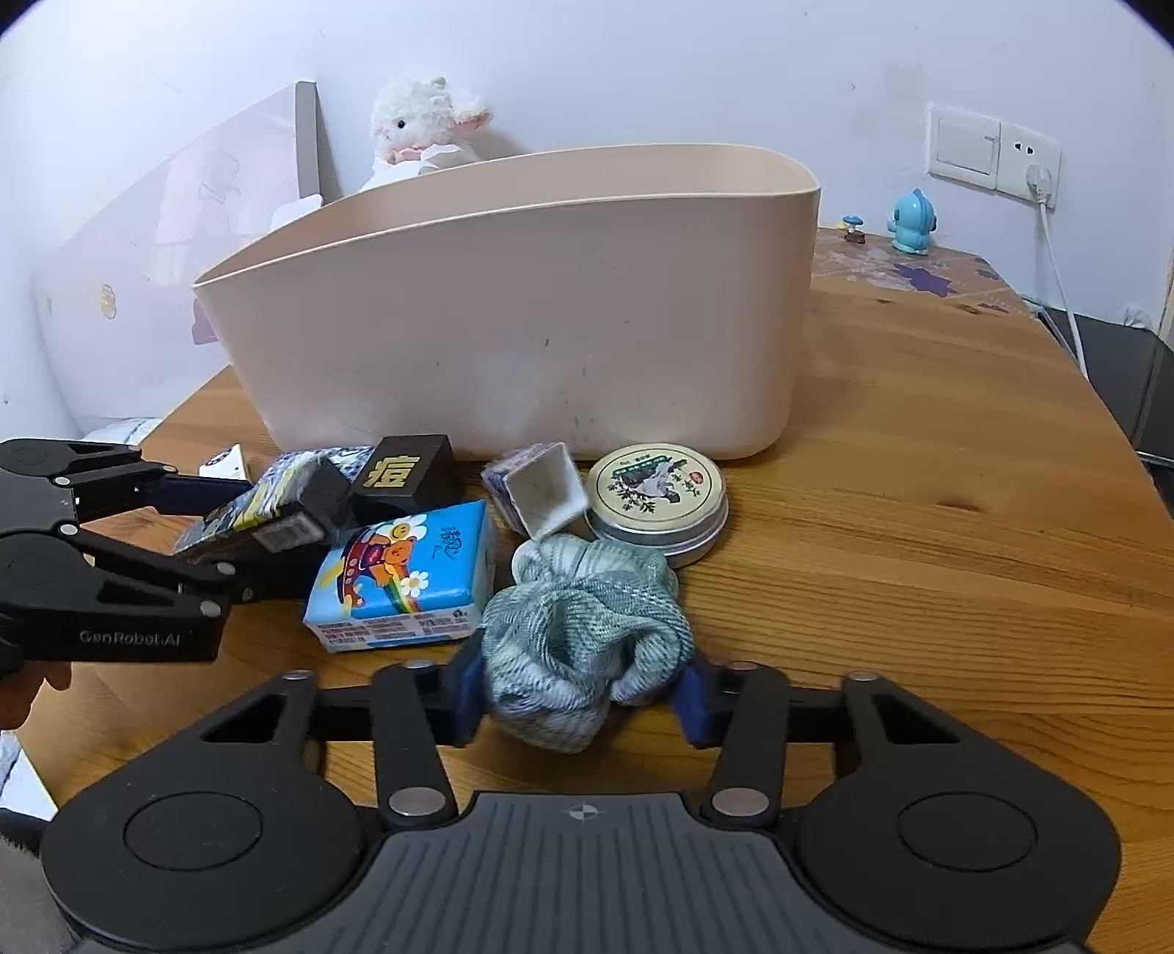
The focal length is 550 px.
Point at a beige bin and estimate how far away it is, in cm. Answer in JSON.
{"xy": [513, 294], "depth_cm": 18.2}
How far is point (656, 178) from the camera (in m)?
0.312
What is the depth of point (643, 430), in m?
0.222
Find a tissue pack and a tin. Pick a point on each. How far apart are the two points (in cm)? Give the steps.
Tissue pack: at (403, 580), depth ≈ 17.6 cm
Tin: at (656, 489), depth ≈ 20.4 cm
Gap in the image plane ≈ 9.2 cm
Depth gap = 20.4 - 17.6 = 2.8 cm
Total distance = √(gap in the image plane² + depth gap²) = √(9.2² + 2.8²) = 9.6 cm
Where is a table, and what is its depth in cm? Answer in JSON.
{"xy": [918, 514], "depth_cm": 20.1}
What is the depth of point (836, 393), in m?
0.271
